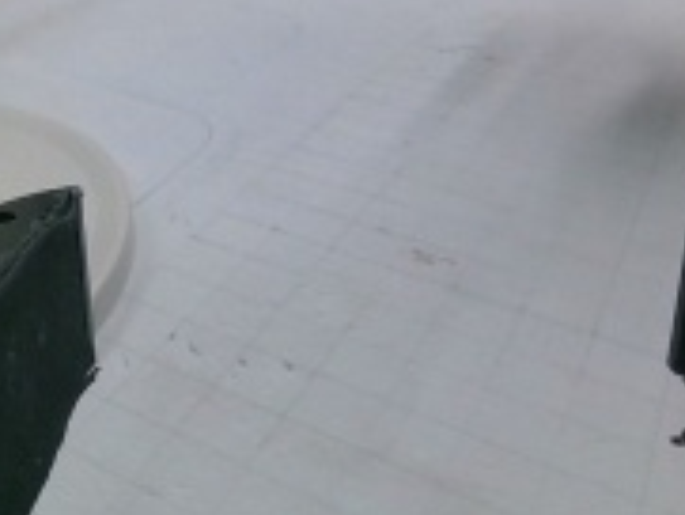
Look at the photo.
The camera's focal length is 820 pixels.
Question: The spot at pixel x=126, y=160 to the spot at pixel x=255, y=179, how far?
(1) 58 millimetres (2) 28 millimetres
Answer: (1) 58 millimetres

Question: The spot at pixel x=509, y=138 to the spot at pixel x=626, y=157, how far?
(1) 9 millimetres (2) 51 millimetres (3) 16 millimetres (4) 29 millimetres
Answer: (2) 51 millimetres

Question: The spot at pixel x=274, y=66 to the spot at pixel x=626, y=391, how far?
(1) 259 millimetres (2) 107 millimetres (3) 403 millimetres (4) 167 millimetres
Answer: (1) 259 millimetres

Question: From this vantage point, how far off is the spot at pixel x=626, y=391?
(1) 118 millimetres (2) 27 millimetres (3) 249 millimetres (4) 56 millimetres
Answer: (3) 249 millimetres

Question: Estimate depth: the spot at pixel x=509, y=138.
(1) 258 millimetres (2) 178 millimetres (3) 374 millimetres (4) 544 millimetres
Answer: (3) 374 millimetres

